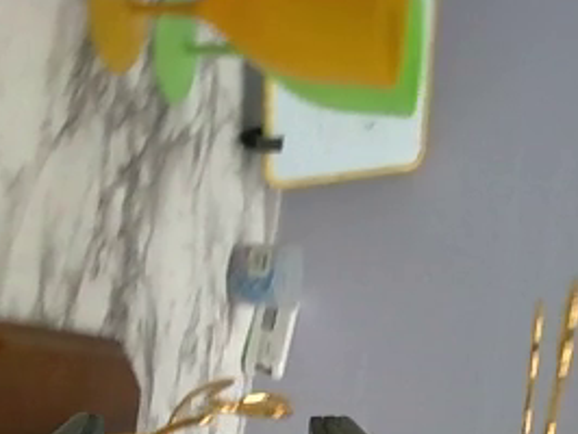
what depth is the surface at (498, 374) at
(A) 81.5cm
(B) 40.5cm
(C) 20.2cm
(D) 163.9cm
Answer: A
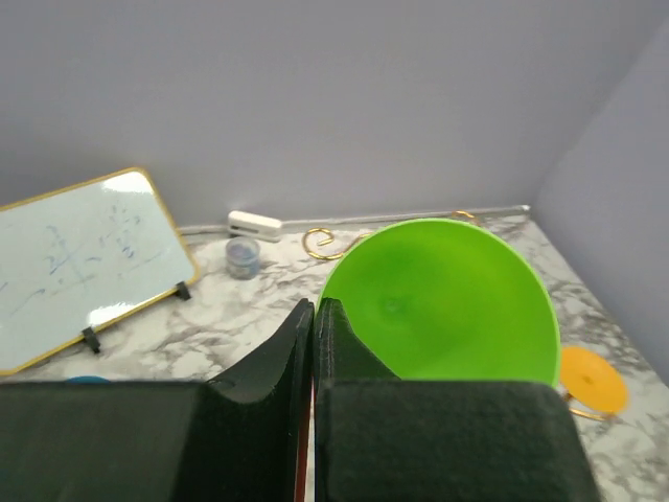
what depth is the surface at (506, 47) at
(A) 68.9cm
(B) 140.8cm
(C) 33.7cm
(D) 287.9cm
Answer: A
